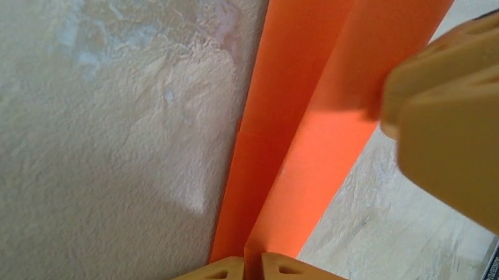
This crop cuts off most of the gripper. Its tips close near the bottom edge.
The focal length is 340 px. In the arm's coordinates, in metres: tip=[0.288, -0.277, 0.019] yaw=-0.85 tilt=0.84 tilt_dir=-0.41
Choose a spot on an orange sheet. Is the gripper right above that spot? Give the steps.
Orange sheet: at (367, 18)
Spot straight below the gripper: (239, 262)
Gap right in the picture ≈ 0.015 m
Gap up in the picture ≈ 0.065 m
Picture right, in the arm's axes = (cos(yaw), sin(yaw)) = (cos(-0.85), sin(-0.85)) = (0.660, -0.751)
Picture up, in the arm's axes = (-sin(yaw), cos(yaw)) = (0.751, 0.660)
Move = gap right × picture right + gap up × picture up = 0.015 × (0.660, -0.751) + 0.065 × (0.751, 0.660) = (0.059, 0.032) m
Target = tip + move = (0.288, -0.277) + (0.059, 0.032) = (0.347, -0.245) m
Length of the move = √(0.059² + 0.032²) = 0.067 m
Lined up (within 0.02 m)? 0.067 ≥ 0.02, so no
